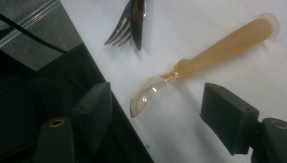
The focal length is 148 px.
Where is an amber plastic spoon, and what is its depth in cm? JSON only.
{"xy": [204, 57], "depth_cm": 11.3}
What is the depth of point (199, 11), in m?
0.138
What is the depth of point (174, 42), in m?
0.135
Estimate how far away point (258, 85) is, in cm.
11.5
